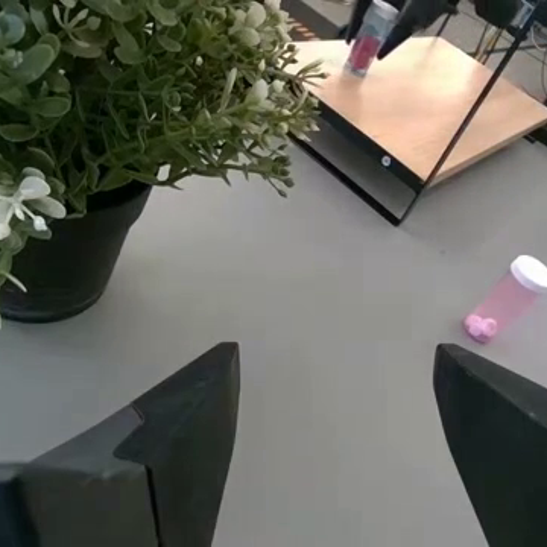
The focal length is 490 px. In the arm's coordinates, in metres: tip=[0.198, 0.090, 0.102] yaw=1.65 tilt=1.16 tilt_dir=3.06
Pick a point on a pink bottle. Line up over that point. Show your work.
Pink bottle: pixel (528, 280)
Where the gripper would land: (209, 543)
Error right in the image ≈ 0.161 m
Error up in the image ≈ 0.143 m
Image right, in the arm's axes = (cos(yaw), sin(yaw)) = (cos(1.65), sin(1.65)) = (-0.079, 0.997)
Image up, in the arm's axes = (-sin(yaw), cos(yaw)) = (-0.997, -0.079)
Move = error right × image right + error up × image up = 0.161 × (-0.079, 0.997) + 0.143 × (-0.997, -0.079) = (-0.155, 0.149) m
New position = tip + move = (0.198, 0.090) + (-0.155, 0.149) = (0.043, 0.239) m
Length of the move = √((-0.155)² + 0.149²) = 0.215 m
Lined up to begin with (within 0.02 m)? 0.215 ≥ 0.02, so no
